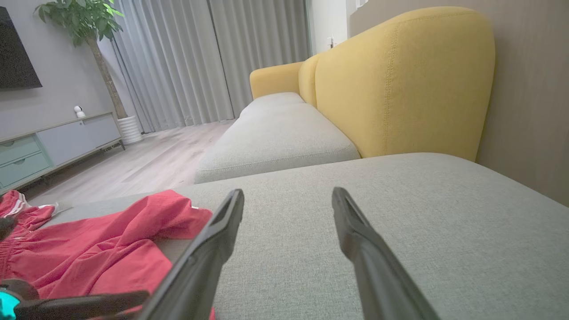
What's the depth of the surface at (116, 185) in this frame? 67.0 inches
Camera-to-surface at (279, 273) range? 9.3 inches
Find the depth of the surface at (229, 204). 3.9 inches
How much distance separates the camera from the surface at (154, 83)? 140.6 inches
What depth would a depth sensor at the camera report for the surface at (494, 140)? 23.3 inches
